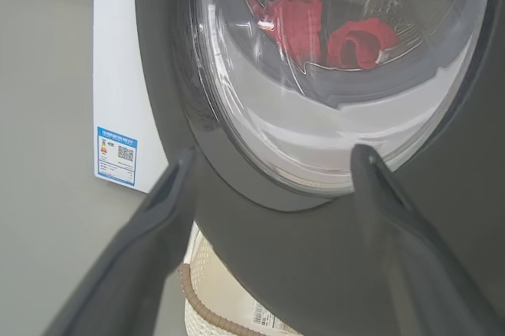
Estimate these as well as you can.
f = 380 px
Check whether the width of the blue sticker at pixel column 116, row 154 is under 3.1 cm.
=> No.
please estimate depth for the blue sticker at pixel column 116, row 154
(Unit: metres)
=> Around 0.582 m.
